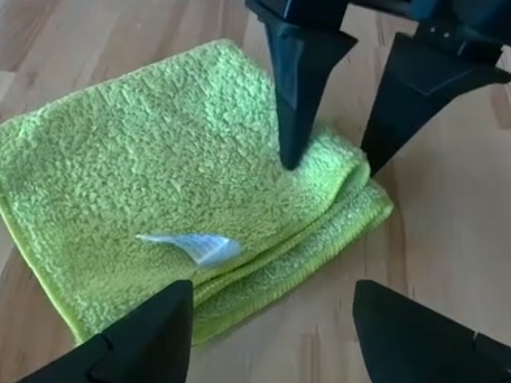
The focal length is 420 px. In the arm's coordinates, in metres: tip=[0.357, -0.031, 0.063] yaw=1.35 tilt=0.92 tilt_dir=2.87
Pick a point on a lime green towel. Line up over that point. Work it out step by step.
Lime green towel: at (141, 158)
Spot straight below the gripper: (254, 373)
Error right in the picture ≈ -0.058 m
Error up in the picture ≈ 0.104 m
Picture right, in the arm's axes = (cos(yaw), sin(yaw)) = (cos(1.35), sin(1.35)) = (0.219, 0.976)
Picture up, in the arm's axes = (-sin(yaw), cos(yaw)) = (-0.976, 0.219)
Move = error right × picture right + error up × picture up = -0.058 × (0.219, 0.976) + 0.104 × (-0.976, 0.219) = (-0.114, -0.034) m
New position = tip + move = (0.357, -0.031) + (-0.114, -0.034) = (0.243, -0.065) m
Length of the move = √((-0.114)² + (-0.034)²) = 0.119 m
Lined up to begin with (within 0.02 m)? 0.119 ≥ 0.02, so no
